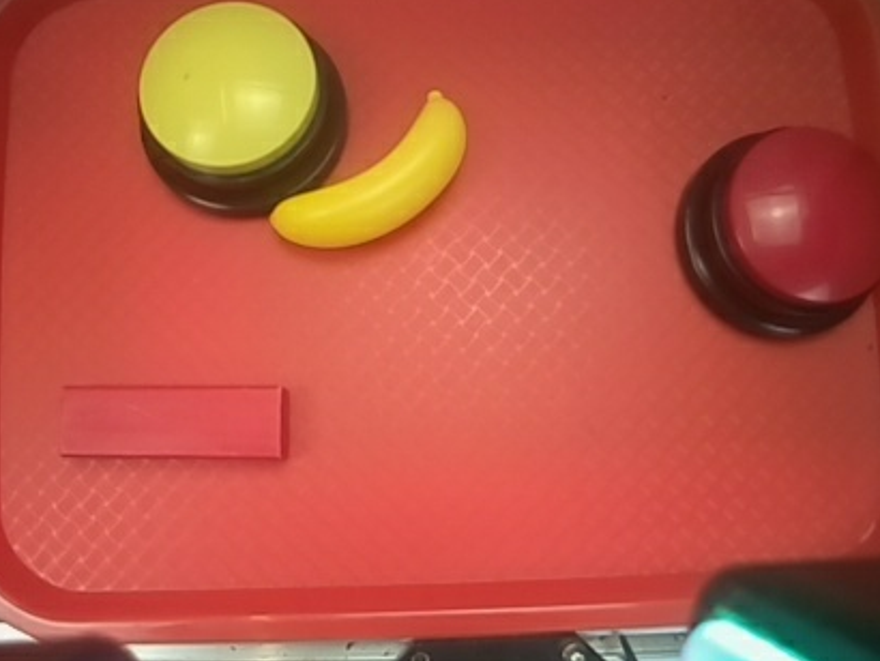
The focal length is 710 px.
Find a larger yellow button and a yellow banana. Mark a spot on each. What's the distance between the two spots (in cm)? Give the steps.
Larger yellow button: pixel (237, 99), depth ≈ 27.1 cm
Yellow banana: pixel (378, 179), depth ≈ 28.7 cm
Gap across the image ≈ 6.0 cm
Depth gap = 28.7 - 27.1 = 1.6 cm
Distance = sqrt(gap across the image^2 + depth gap^2) = sqrt(6.0^2 + 1.6^2) = 6.2 cm
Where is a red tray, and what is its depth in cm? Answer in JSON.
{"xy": [488, 526], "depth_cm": 29.1}
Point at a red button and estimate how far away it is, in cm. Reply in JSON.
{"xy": [790, 228], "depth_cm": 27.2}
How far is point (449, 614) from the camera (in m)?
0.279
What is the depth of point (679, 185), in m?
0.303
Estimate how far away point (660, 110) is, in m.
0.305
